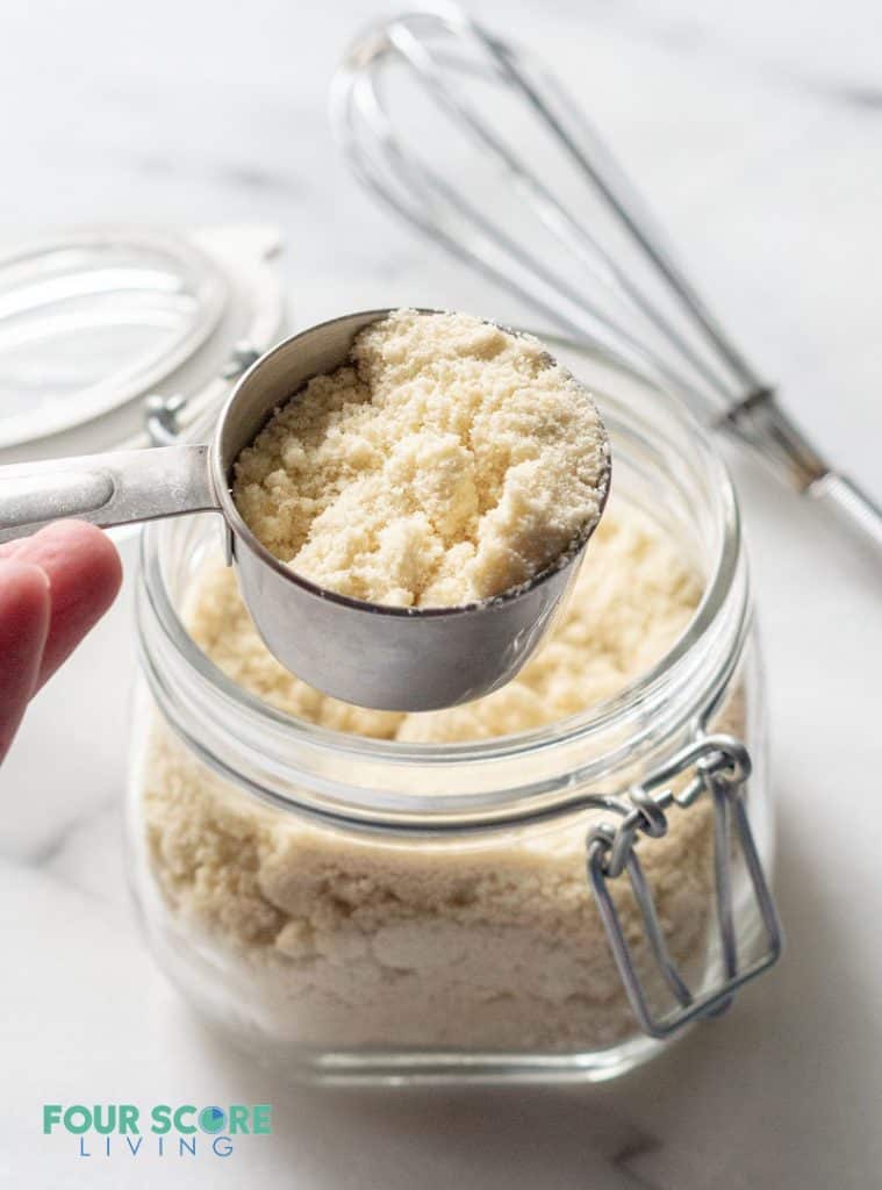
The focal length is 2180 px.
teleop here, will the glass jar fit between the pads at 9 inches open?
=> Yes.
Determine the physical width of the wire bail clasp.
=> 1.1 inches.
What gripper opening do I need for the jar rim?
=> 3.2 inches.
how far the wire bail clasp at (x=730, y=832) from the glass jar at (x=468, y=831)
=> 2.0 inches.
